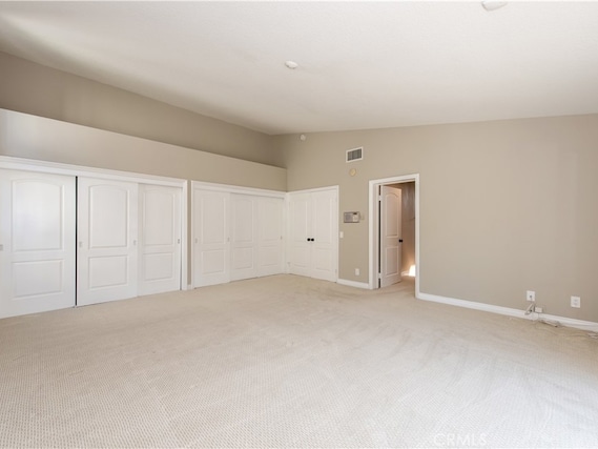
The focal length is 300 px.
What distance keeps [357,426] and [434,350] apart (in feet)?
4.73

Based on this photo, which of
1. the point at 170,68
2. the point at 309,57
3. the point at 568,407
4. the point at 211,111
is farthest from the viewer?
the point at 211,111

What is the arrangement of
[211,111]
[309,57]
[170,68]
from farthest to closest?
[211,111]
[170,68]
[309,57]

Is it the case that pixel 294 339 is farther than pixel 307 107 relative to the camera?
No

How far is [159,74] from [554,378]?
5566 millimetres

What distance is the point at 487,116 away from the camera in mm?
4047

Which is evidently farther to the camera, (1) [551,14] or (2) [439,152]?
(2) [439,152]

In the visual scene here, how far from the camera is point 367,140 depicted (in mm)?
5715

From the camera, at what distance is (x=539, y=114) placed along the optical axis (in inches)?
145

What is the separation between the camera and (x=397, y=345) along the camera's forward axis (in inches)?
119

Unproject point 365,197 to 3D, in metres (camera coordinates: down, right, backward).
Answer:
(-0.53, 1.29, -5.79)

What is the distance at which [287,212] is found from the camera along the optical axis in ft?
24.2

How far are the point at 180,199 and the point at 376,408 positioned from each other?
4851 millimetres

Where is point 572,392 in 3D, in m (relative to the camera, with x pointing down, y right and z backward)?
(1.23, 2.01, -2.13)

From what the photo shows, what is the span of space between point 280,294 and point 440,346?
2839 millimetres

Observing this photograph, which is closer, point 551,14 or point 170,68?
point 551,14

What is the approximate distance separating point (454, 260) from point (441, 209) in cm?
81

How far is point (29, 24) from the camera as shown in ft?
11.1

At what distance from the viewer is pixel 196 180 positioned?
5.78 m

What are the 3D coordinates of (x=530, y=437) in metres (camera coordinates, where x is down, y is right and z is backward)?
(1.23, 1.33, -1.68)

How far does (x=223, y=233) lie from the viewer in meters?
6.25

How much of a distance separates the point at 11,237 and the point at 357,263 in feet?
17.2

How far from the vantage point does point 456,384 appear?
2.26 meters
